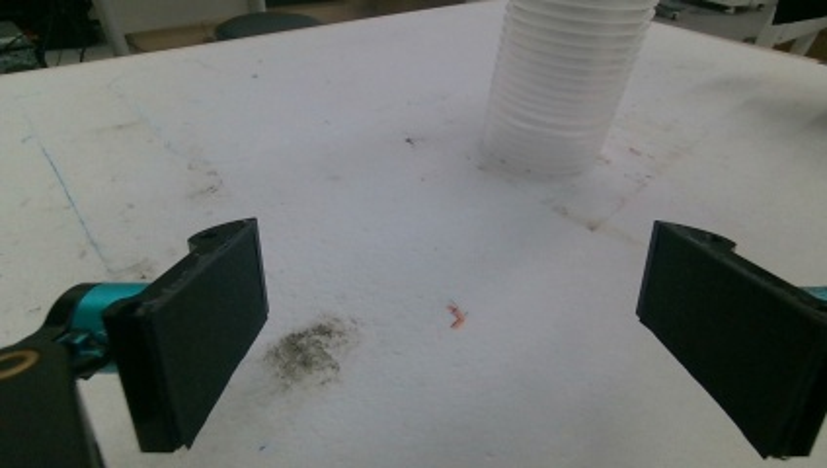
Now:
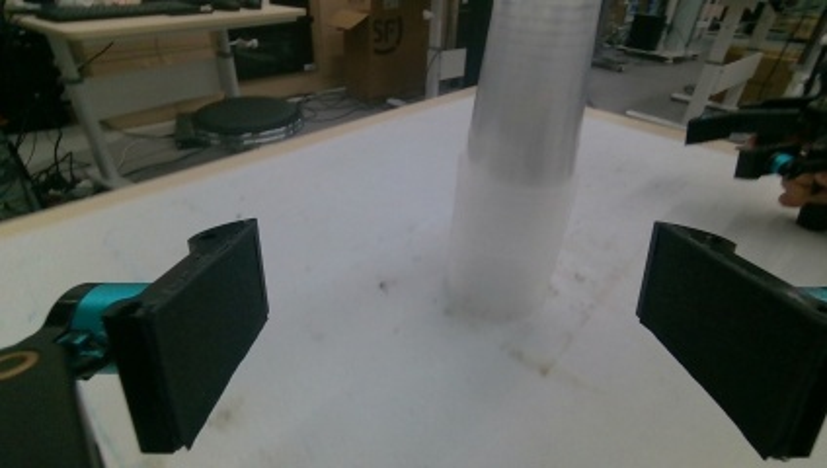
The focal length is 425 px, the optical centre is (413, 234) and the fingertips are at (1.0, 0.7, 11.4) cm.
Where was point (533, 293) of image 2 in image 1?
[579, 161]
